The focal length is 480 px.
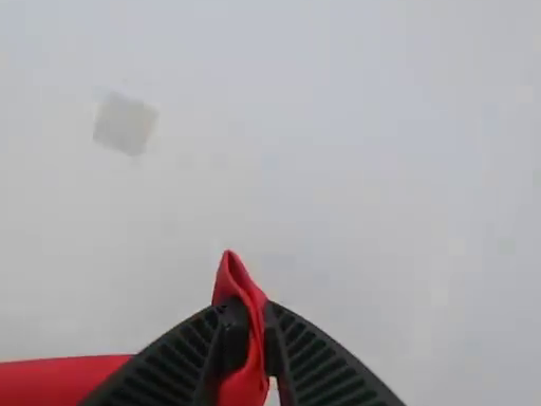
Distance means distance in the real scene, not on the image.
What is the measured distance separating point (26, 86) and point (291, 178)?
0.30 m

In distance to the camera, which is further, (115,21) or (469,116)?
(469,116)

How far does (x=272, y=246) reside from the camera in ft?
1.85

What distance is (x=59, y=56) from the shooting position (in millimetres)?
519

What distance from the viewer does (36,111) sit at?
0.52 m

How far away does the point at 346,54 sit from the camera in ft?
1.88

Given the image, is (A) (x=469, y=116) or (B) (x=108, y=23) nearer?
(B) (x=108, y=23)

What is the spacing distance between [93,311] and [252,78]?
1.041 feet

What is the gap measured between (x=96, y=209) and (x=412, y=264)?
0.38 metres

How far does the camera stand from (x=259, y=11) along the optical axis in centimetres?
55.7

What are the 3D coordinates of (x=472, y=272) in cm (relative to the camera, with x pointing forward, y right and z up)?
(60.6, 26.2, -9.0)

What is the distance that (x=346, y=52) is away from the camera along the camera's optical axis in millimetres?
573

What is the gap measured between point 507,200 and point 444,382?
0.25 metres

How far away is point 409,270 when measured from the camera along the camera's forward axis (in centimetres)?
59.3

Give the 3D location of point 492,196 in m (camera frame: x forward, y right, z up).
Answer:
(0.607, 0.287, 0.009)

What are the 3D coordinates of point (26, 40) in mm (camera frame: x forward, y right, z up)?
(509, -250, 166)

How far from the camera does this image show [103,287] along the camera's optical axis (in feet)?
1.76

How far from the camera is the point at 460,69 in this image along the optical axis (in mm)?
595

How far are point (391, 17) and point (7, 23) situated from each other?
1.382ft

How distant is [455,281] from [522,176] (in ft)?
0.54
